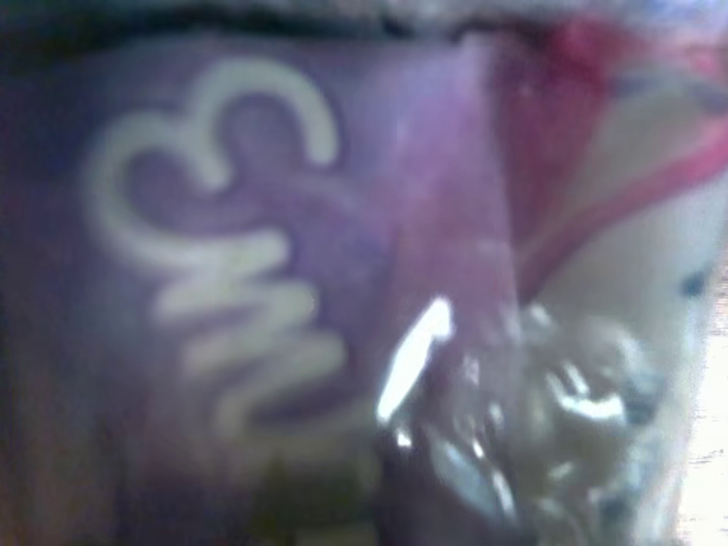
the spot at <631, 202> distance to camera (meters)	0.086
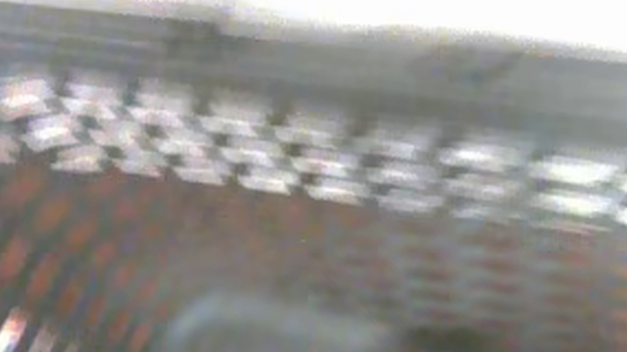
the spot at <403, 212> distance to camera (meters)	0.339
